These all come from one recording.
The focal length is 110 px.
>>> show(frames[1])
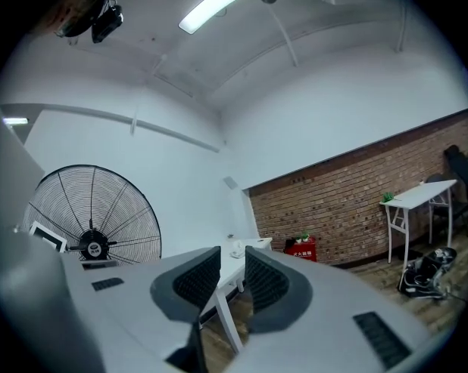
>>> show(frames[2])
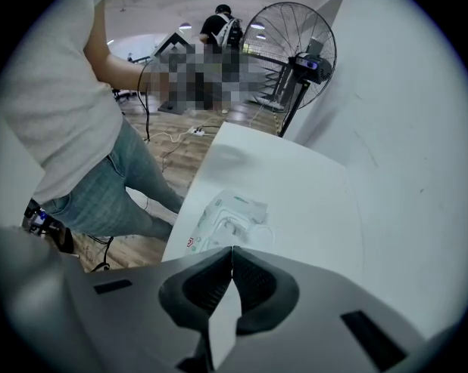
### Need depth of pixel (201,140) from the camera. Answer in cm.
128.5

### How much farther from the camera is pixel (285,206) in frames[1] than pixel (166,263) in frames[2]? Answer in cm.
136.1

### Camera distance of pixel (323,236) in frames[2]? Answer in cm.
23.0

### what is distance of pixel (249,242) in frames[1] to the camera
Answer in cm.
105.1

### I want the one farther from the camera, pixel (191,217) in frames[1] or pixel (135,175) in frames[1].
pixel (191,217) in frames[1]

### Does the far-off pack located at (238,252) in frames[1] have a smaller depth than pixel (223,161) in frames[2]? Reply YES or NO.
NO.

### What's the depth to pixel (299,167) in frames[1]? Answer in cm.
123.8

